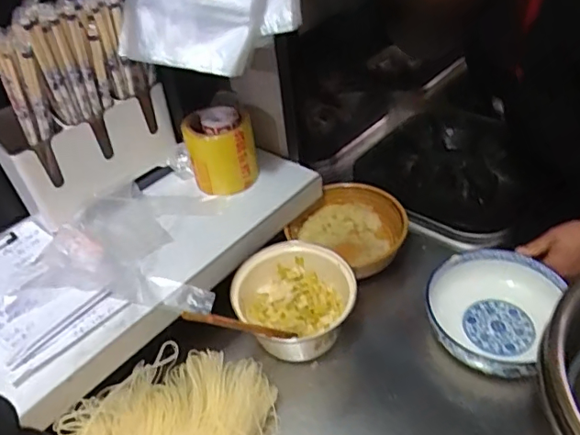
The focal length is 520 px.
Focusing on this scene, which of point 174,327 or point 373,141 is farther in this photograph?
point 373,141

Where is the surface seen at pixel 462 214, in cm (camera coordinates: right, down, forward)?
(27.3, -0.5, 82.6)

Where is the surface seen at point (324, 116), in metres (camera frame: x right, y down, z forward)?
(0.070, -0.206, 1.059)

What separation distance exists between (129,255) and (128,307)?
8.0cm

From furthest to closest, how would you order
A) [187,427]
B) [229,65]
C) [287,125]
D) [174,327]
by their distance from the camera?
[287,125], [174,327], [229,65], [187,427]

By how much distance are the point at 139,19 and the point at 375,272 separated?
43.7cm

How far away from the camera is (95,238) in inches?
25.58

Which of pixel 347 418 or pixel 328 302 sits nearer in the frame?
pixel 347 418

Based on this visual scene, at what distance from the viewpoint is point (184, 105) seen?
2.534 ft

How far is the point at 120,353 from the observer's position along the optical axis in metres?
0.600

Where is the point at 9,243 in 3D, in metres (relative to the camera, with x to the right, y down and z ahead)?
(-0.380, 0.035, 0.706)

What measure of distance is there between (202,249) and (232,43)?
27.3cm

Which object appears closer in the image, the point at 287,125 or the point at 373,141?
the point at 287,125

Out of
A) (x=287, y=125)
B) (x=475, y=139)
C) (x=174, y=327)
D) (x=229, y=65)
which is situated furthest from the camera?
(x=475, y=139)

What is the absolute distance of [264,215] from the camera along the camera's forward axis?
0.728 meters

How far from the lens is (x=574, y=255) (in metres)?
0.738

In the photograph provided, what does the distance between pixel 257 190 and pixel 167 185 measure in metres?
0.146

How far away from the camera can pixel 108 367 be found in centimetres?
59.1

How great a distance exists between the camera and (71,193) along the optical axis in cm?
70.1

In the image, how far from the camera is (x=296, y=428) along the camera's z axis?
0.592m

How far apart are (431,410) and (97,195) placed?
509 mm

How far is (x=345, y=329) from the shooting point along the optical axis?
27.12 inches

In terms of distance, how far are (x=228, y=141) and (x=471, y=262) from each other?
14.26 inches
